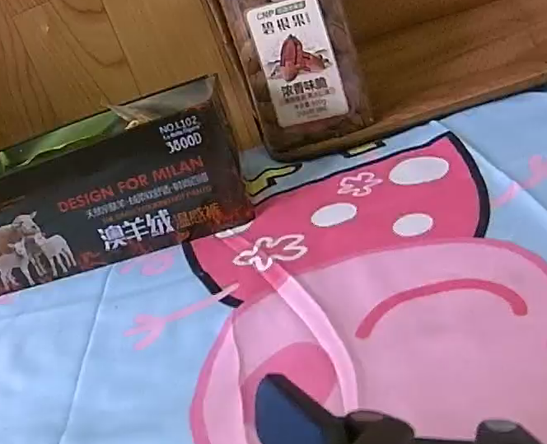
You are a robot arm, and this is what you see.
### Can you tell how far the spot at column 188, row 37 is from the camera?
about 54.1 cm

### What distance separates the spot at column 483, row 237 from the spot at column 400, row 234?
about 4.6 cm

### So how far away from us is the spot at column 121, row 161 in this picture?
about 36.3 cm

### Am I right that the spot at column 537, row 13 is closer to the camera than the spot at column 400, row 234, or not?
no

### Give me the depth of the spot at column 483, row 237.
about 29.1 cm

### I'd like the distance from the camera to the spot at column 514, row 7.
about 54.1 cm

### Tell me the distance between the spot at column 537, row 13 and the spot at column 480, row 236.
about 35.9 cm

